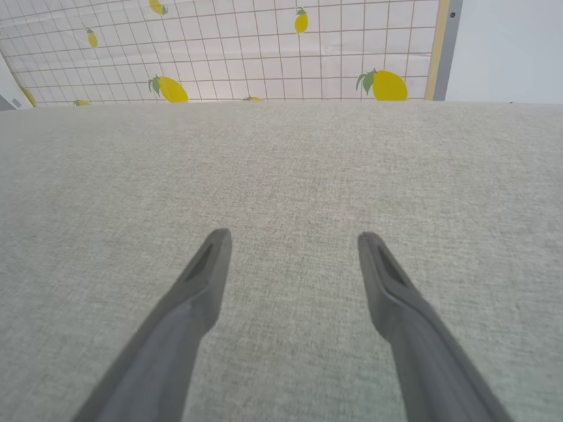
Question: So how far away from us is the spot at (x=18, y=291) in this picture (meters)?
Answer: about 0.163 m

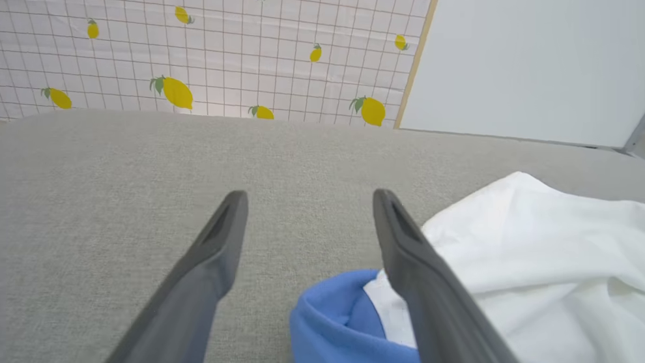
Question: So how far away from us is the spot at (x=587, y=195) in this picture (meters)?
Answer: about 0.394 m

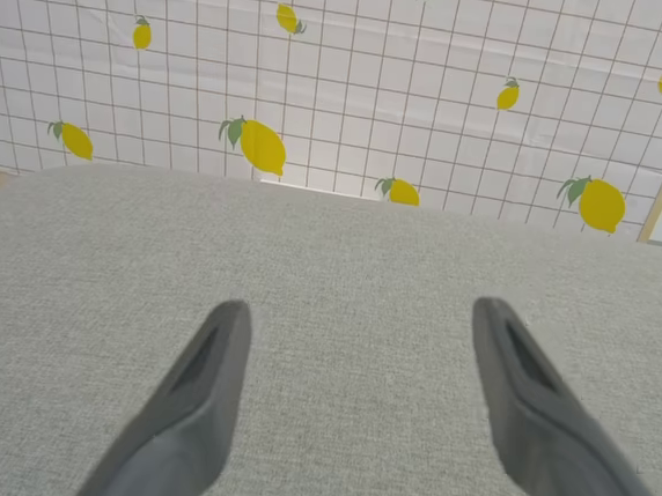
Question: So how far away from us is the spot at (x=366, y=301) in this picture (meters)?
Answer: about 0.318 m

